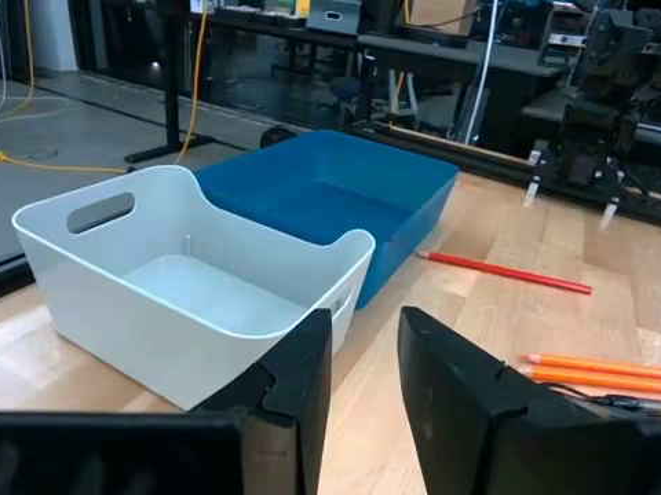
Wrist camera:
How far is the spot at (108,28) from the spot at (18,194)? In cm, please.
253.8cm
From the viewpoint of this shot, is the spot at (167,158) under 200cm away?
No
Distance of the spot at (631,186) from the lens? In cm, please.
66.3cm
